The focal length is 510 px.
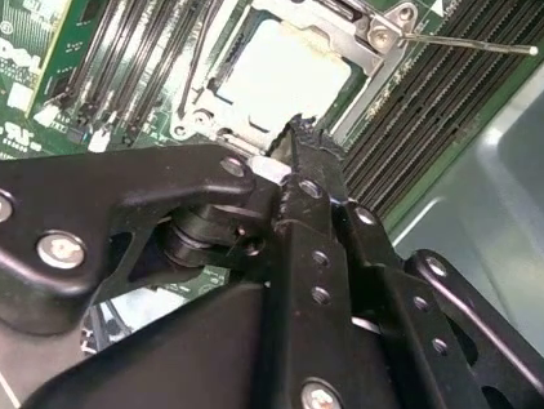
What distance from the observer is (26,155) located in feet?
0.790

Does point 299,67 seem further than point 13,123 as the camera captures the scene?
No

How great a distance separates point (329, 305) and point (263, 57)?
146 millimetres

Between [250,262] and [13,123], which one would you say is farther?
[13,123]

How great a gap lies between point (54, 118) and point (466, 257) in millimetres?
189

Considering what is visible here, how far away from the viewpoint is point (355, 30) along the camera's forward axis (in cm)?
20.4

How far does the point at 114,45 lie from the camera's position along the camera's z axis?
0.207 m

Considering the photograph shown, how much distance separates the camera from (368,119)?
229mm

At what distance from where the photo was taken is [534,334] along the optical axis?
0.550 feet

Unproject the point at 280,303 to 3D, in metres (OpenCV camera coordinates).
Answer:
(0.001, 0.015, 0.078)

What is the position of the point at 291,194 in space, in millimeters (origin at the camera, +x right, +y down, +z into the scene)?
(4, -2, 116)

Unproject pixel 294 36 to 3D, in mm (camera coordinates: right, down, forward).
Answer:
(9, -67, 202)

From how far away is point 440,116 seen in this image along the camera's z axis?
0.745 ft

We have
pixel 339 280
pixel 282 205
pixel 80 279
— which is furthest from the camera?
pixel 282 205

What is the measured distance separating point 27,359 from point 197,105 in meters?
0.167

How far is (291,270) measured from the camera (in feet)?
0.282

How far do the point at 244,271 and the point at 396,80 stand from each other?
0.464 feet

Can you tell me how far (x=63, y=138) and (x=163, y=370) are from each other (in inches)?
7.78

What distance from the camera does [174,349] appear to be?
69mm

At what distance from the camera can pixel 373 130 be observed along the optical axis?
23.2cm

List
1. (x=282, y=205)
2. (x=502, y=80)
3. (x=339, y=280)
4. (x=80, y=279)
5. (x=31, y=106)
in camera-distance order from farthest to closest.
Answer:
(x=502, y=80) → (x=31, y=106) → (x=282, y=205) → (x=339, y=280) → (x=80, y=279)

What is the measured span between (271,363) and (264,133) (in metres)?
0.167
